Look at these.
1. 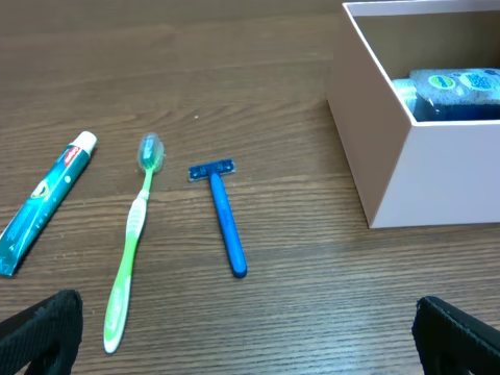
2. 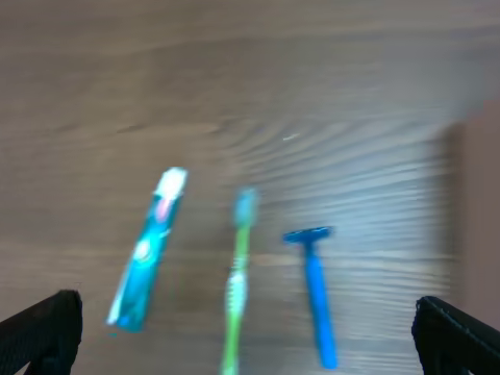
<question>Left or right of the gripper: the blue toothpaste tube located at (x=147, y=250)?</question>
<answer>Left.</answer>
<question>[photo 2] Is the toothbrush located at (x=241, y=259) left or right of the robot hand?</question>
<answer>Left.</answer>
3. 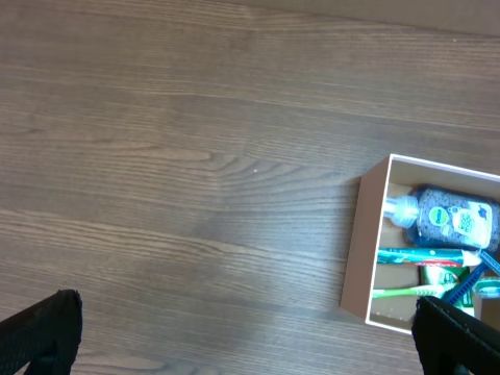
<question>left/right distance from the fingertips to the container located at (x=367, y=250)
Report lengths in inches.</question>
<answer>Right 5 in.</answer>
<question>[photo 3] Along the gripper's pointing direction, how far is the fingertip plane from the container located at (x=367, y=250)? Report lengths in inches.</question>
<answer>10 in.</answer>
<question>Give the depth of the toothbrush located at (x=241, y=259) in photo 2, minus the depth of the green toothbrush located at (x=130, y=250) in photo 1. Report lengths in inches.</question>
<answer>2 in.</answer>
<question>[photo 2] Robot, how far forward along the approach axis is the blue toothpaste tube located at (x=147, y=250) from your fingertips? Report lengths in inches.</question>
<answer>7 in.</answer>
